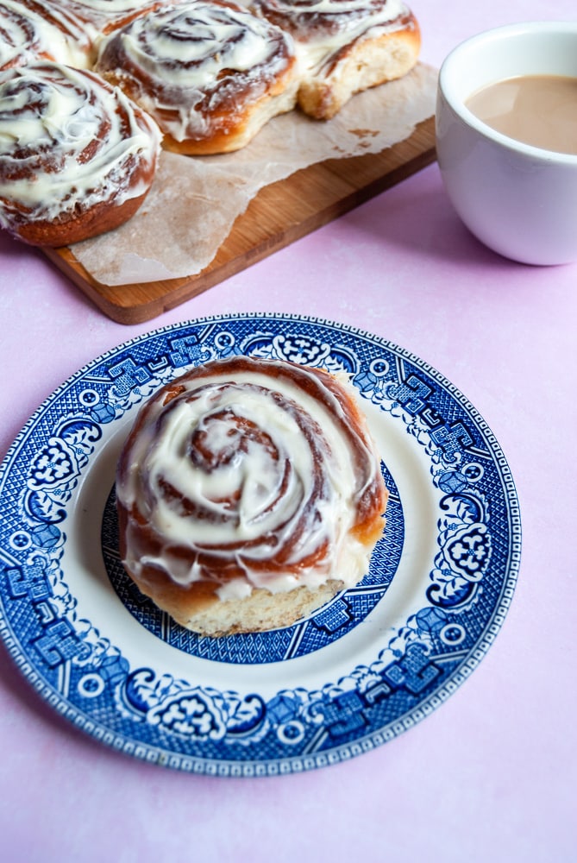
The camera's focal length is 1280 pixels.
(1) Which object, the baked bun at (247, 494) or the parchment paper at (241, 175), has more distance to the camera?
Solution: the parchment paper
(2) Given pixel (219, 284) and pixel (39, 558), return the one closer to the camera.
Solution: pixel (39, 558)
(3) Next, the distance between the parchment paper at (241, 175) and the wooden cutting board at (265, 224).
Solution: 3.3 centimetres
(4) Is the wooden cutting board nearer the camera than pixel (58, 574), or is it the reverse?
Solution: pixel (58, 574)
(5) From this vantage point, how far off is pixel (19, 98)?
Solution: 53.5 centimetres
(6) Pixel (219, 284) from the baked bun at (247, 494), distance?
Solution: 15.7 centimetres
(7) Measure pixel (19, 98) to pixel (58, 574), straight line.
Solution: 21.8 centimetres
